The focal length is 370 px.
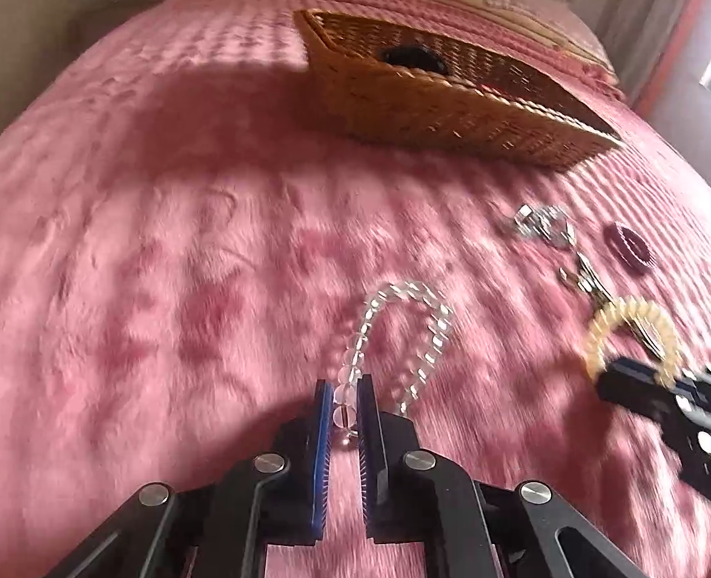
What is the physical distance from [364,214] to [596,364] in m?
0.14

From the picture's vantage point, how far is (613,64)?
5.148 feet

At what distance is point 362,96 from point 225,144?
87 millimetres

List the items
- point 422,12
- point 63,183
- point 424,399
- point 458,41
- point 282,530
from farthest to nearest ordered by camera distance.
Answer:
point 422,12, point 458,41, point 63,183, point 424,399, point 282,530

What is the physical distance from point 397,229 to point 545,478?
138mm

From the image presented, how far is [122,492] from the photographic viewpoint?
0.09 m

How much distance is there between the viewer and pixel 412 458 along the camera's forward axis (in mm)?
78

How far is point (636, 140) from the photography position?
2.084 feet

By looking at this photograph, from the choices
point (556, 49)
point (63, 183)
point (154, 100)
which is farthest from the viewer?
point (556, 49)

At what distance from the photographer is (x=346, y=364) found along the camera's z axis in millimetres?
136

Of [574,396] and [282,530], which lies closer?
[282,530]

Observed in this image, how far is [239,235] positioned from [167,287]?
42 mm

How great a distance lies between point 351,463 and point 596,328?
5.48 inches

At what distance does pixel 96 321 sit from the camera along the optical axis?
119mm

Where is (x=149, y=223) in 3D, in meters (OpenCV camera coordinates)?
(-0.096, -0.031, 0.154)

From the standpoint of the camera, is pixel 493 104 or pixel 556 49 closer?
pixel 493 104

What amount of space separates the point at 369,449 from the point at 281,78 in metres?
0.31

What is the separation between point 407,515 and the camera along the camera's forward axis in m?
0.07

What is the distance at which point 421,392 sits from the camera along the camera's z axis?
136mm

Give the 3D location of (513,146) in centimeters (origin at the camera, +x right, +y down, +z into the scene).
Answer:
(12.4, -11.2, 26.0)

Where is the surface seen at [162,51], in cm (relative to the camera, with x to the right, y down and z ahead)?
(-20.6, -25.8, 30.2)

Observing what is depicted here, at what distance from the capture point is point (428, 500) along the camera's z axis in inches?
2.71

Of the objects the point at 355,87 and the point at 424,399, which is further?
the point at 355,87
